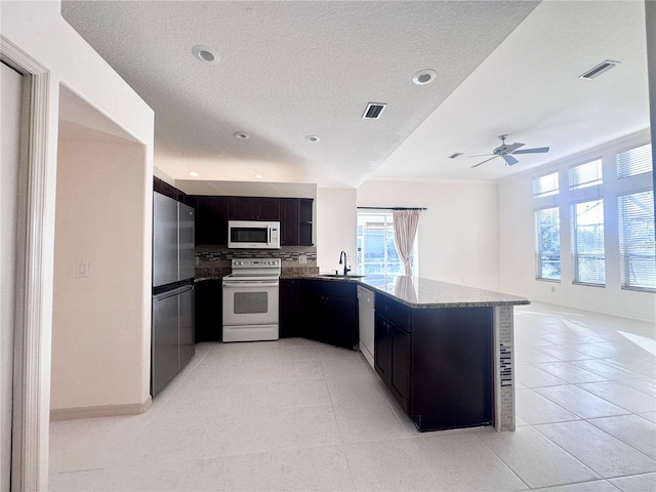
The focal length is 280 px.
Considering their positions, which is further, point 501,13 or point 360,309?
point 360,309

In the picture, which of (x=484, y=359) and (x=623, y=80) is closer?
(x=484, y=359)

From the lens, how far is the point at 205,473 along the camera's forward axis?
4.91 feet

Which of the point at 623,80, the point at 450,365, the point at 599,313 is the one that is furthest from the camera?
the point at 599,313

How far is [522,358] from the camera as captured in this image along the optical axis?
3129 mm

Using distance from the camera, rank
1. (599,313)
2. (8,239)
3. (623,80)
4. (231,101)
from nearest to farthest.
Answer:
1. (8,239)
2. (231,101)
3. (623,80)
4. (599,313)

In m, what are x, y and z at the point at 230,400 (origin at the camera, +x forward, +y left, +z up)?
(2.26, 0.79, -1.24)

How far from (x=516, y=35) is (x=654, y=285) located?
15.8 ft

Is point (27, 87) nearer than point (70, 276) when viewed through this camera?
Yes

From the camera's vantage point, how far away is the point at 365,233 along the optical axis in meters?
7.12

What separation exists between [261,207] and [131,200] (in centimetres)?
223

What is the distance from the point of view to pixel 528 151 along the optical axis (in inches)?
172

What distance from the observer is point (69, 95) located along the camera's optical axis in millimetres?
1449

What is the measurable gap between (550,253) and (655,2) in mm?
6518

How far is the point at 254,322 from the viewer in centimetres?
379

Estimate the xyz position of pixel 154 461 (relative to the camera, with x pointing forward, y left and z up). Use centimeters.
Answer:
(158, 98, -122)

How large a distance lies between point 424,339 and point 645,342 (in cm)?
375

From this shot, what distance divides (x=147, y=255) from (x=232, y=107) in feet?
4.81

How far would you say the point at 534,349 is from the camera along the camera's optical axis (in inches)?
134

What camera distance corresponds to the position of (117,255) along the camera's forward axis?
79.7 inches

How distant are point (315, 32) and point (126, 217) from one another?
1783 millimetres

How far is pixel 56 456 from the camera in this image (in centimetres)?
161

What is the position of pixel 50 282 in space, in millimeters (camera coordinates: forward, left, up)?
(1250, 1237, -162)
